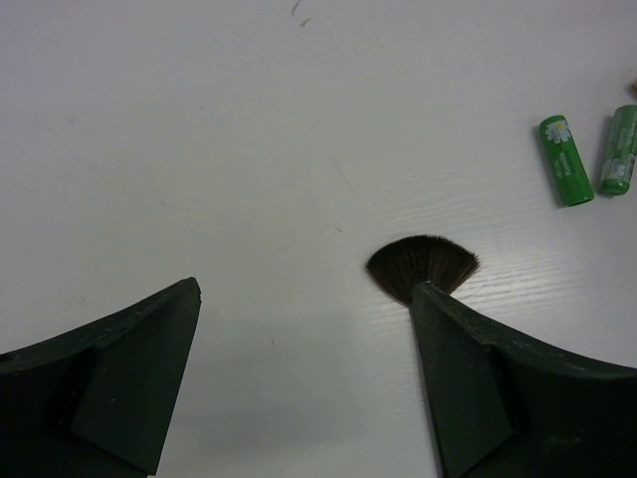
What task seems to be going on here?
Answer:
The gripper seems to be positioned to pick up or move one of the items on the table, though it isn't clear which.
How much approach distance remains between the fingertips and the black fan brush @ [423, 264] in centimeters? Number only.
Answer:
8.2
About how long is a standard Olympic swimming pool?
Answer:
50 metres
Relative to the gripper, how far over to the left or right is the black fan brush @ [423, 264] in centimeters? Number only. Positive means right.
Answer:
7.9
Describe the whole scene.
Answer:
A pale, lightly marked tabletop is seen from above, with two dark gripper fingers reaching in from the bottom corners. A dark fan-shaped brush lies partly behind the right finger, and two green battery-like cylinders lie toward the upper right. Most of the surface is empty.
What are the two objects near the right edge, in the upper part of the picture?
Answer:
They are two green cylinders that look like batteries.
